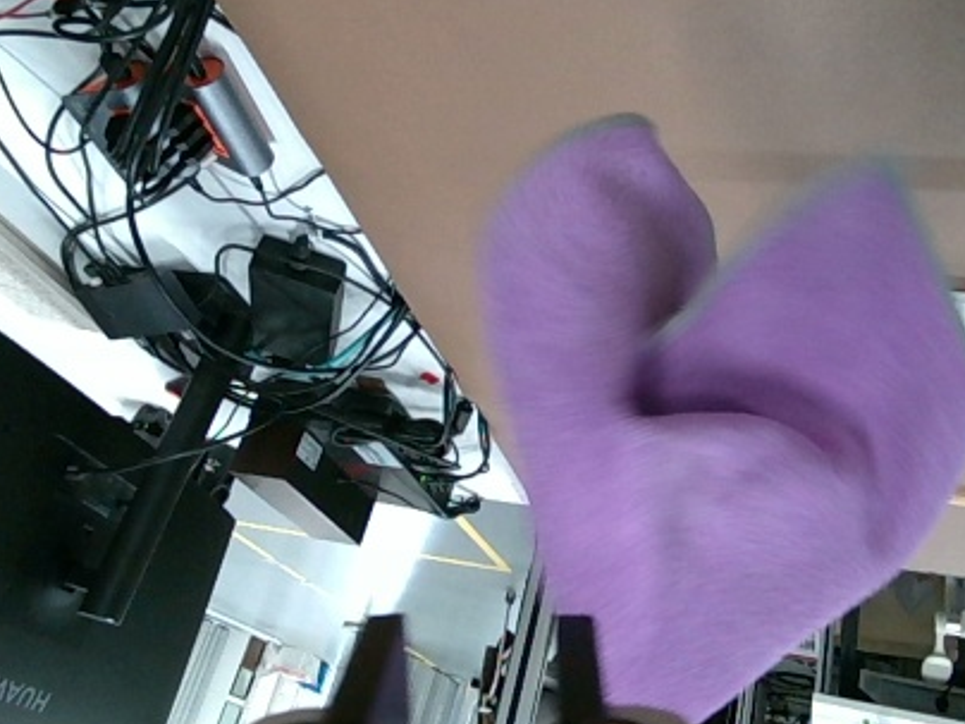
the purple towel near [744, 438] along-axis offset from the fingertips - 124 mm
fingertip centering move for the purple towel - right: 75 mm, up: 10 mm
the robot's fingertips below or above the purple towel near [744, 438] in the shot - below
